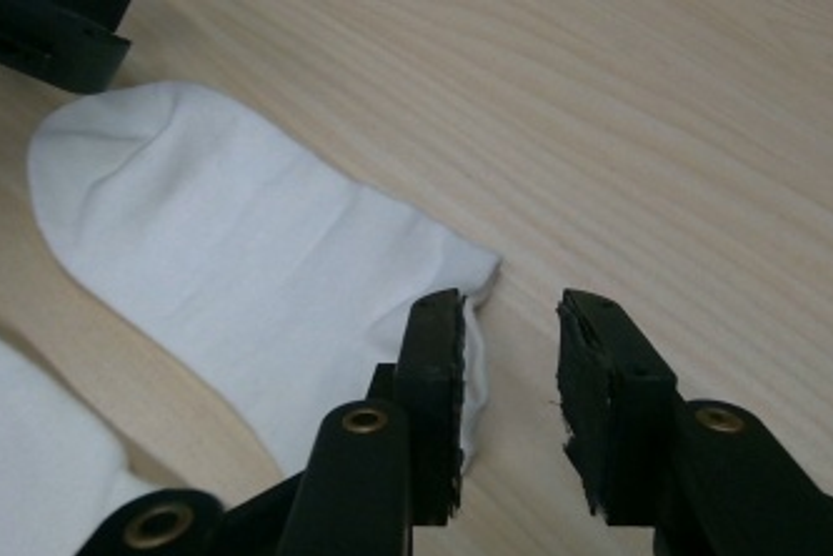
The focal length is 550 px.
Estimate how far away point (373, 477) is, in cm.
6.1
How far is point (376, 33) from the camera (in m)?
0.22
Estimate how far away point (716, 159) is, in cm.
19.3
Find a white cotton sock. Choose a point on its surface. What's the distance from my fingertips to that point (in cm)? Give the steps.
Where the fingertips would meet: at (507, 331), depth ≈ 11.2 cm
White cotton sock: at (263, 264), depth ≈ 18.0 cm
Forward = object depth - fingertip depth = 18.0 - 11.2 = 6.8 cm
Right of the fingertips ≈ -7.5 cm
Down from the fingertips ≈ -1.8 cm
Distance = √(forward² + right² + down²) = √(6.8² + (-7.5)² + (-1.8)²) = 10.3 cm
